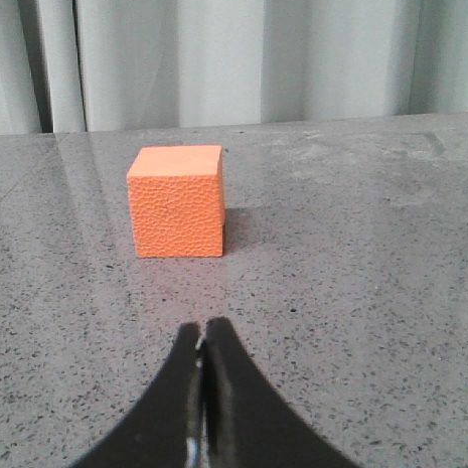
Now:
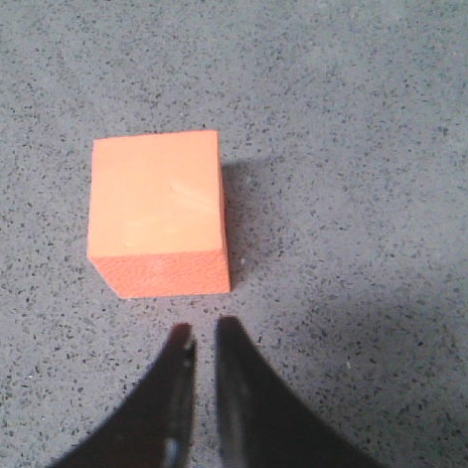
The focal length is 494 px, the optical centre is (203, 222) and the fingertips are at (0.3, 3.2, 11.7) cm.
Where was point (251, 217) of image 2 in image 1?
[243, 228]
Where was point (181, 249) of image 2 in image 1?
[189, 173]
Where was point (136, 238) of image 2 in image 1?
[161, 170]
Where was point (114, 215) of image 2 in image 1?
[148, 165]
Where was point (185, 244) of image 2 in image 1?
[193, 172]
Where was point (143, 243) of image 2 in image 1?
[165, 172]
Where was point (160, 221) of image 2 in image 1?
[178, 166]
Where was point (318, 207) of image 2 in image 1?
[294, 225]
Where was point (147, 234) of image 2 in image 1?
[169, 169]
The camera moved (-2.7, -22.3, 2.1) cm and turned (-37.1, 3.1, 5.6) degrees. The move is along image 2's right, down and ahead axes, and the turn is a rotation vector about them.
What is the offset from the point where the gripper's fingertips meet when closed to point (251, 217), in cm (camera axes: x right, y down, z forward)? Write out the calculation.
Match in image 1: (243, 228)
Lens distortion: small
Corrected for the turn = (243, 228) rotated by (37.1, -3.1, -5.6) degrees = (203, -145)
Shift in y = -145 - 217 = -362 px
Pixels from centre = -145 - 222 = -367 px
Depth = (focal length × move down - pixels from centre × move ahead) / shift = (494 × (-22.3) - (-367) × 2.1) / (-362) = (-11016.2 - (-770.7)) / (-362) = -10245.5 / (-362) = 28.3 cm
Right of the camera = (x - centre x) × depth / focal length = (251 - 203) × 28.3 / 494 = 2.7 cm
Down from the camera = (y - centre y) × depth / focal length = (217 - 222) × 28.3 / 494 = -0.3 cm
Offset = (right, down, depth) - fingertips = (2.7, -0.3, 28.3) - (0.3, 3.2, 11.7) = (2.4, -3.5, 16.6) cm
Between the fingers? no
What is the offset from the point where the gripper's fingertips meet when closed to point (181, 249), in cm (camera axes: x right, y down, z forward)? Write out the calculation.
Match in image 1: (189, 173)
Lens distortion: small
Corrected for the turn = (189, 173) rotated by (37.1, -3.1, -5.6) degrees = (125, -231)
Shift in y = -231 - 249 = -480 px
Pixels from centre = -231 - 222 = -453 px
Depth = (focal length × move down - pixels from centre × move ahead) / shift = (494 × (-22.3) - (-453) × 2.1) / (-480) = (-11016.2 - (-951.3)) / (-480) = -10064.9 / (-480) = 21.0 cm
Right of the camera = (x - centre x) × depth / focal length = (181 - 203) × 21.0 / 494 = -0.9 cm
Down from the camera = (y - centre y) × depth / focal length = (249 - 222) × 21.0 / 494 = 1.1 cm
Offset = (right, down, depth) - fingertips = (-0.9, 1.1, 21.0) - (0.3, 3.2, 11.7) = (-1.2, -2.1, 9.3) cm
Between the fingers? no
